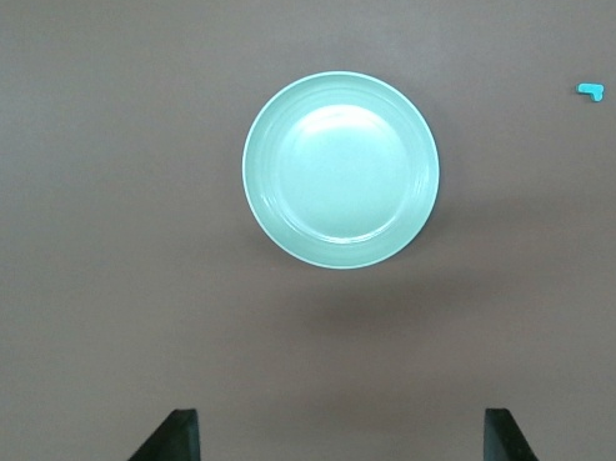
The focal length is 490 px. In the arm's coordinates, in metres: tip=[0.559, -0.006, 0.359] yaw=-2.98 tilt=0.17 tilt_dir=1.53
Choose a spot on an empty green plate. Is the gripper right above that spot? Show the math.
Empty green plate: pixel (341, 170)
Where the gripper would land: (374, 211)
Gap right in the image: about -0.034 m
Gap up in the image: about 0.043 m
Image right, in the arm's axes = (cos(yaw), sin(yaw)) = (cos(-2.98), sin(-2.98)) = (-0.987, -0.161)
Image up, in the arm's axes = (-sin(yaw), cos(yaw)) = (0.161, -0.987)
Move = gap right * image right + gap up * image up = -0.034 * (-0.987, -0.161) + 0.043 * (0.161, -0.987) = (0.040, -0.037) m
Goal = tip + move = (0.559, -0.006) + (0.040, -0.037) = (0.599, -0.043) m
Distance to move = sqrt(0.040^2 + (-0.037)^2) = 0.054 m
Lined up (within 0.02 m)? 0.054 >= 0.02, so no
